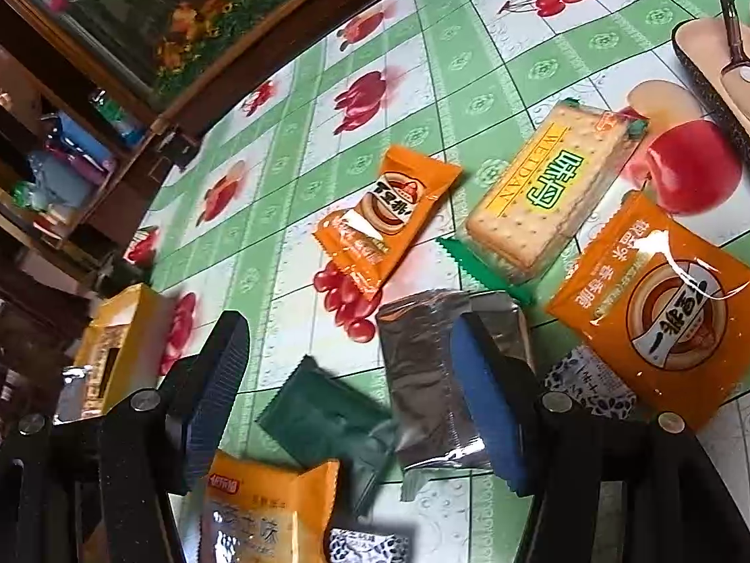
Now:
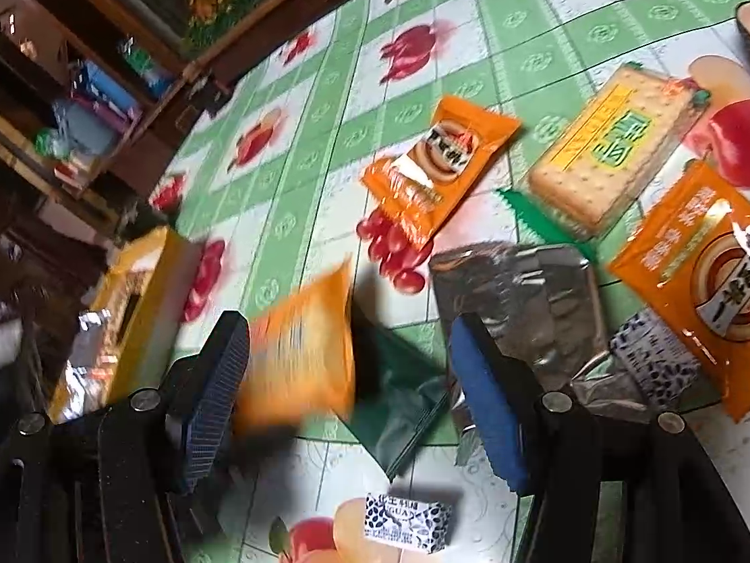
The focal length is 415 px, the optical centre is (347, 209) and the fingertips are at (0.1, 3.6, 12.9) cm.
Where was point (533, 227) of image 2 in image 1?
[472, 273]
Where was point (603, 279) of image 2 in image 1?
[538, 320]
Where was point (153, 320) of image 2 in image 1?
[130, 377]
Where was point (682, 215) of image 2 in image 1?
[616, 250]
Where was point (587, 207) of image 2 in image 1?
[520, 252]
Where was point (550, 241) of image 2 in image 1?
[488, 286]
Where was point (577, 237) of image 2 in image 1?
[512, 280]
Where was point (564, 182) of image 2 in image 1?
[499, 228]
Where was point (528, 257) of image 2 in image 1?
[462, 305]
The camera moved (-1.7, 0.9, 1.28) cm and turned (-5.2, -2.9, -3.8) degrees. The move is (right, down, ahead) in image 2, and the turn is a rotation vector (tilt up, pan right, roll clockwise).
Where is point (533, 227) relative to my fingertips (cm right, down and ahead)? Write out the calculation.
Match in image 1: (472, 273)
Lens distortion: too large to triangulate
Depth ≈ 17.1 cm
Right of the camera ≈ 8.2 cm
Down from the camera ≈ 0.8 cm
Offset = (right, down, depth) − fingertips = (8.2, 0.8, 17.1) − (0.1, 3.6, 12.9) = (8.1, -2.8, 4.2) cm
Between the fingers? no
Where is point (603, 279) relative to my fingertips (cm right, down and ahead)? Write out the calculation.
Match in image 1: (538, 320)
Lens distortion: too large to triangulate
Depth ≈ 14.3 cm
Right of the camera ≈ 10.4 cm
Down from the camera ≈ 2.8 cm
Offset = (right, down, depth) − fingertips = (10.4, 2.8, 14.3) − (0.1, 3.6, 12.9) = (10.3, -0.8, 1.4) cm
Between the fingers? no
